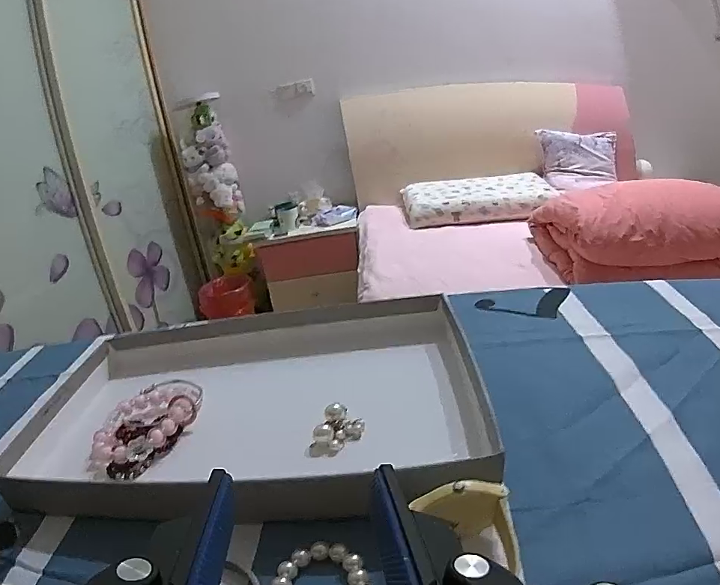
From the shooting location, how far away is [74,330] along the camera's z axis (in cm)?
131.7

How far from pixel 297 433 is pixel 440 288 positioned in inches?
40.20

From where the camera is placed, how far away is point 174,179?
7.166ft

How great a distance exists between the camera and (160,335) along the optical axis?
0.41 m

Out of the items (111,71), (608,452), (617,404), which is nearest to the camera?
(608,452)

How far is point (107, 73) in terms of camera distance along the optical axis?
163.1cm

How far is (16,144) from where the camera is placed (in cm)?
110.5

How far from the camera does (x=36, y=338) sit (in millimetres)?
1128

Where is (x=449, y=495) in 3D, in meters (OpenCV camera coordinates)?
(0.040, 0.084, 0.181)

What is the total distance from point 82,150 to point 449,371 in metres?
1.65

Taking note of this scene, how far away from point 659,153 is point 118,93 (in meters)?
2.72

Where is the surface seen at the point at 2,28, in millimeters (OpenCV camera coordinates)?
(-1100, -944, 992)

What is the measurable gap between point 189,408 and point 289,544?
0.468 feet

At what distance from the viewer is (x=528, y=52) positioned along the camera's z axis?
6.537 ft

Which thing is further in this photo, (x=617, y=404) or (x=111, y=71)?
(x=111, y=71)

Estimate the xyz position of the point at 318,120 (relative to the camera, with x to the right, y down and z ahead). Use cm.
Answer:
(-18.4, -84.5, 215.8)

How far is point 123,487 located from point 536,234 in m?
1.51

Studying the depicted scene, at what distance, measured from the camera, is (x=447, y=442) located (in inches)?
10.37

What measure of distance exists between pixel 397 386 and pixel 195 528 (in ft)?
0.82

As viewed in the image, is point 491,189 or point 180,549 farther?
point 491,189

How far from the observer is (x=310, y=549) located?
0.660 feet

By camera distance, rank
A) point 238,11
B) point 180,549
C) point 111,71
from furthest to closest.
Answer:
1. point 238,11
2. point 111,71
3. point 180,549

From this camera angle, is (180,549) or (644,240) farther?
(644,240)
